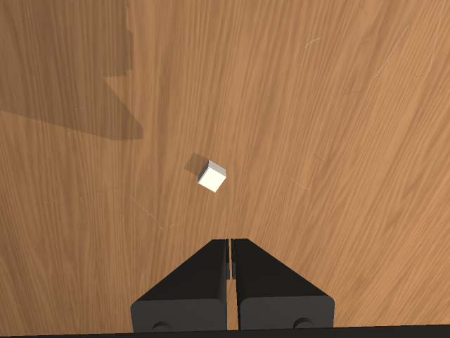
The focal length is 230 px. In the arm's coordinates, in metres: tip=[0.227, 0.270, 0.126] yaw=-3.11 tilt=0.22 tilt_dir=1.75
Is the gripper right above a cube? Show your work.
Cube: pixel (211, 176)
Going straight down, the gripper lands at: (224, 175)
Offset right in the picture ≈ -0.010 m
Offset up in the picture ≈ 0.008 m
Picture right, in the arm's axes = (cos(yaw), sin(yaw)) = (cos(-3.11), sin(-3.11)) = (-1.000, -0.032)
Picture up, in the arm's axes = (-sin(yaw), cos(yaw)) = (0.032, -1.000)
Move = offset right × picture right + offset up × picture up = -0.010 × (-1.000, -0.032) + 0.008 × (0.032, -1.000) = (0.010, -0.008) m
Target = tip + move = (0.227, 0.270) + (0.010, -0.008) = (0.237, 0.262) m
Distance to move = √(0.010² + (-0.008)²) = 0.013 m
Lined up (within 0.02 m)? 0.013 < 0.02, so yes
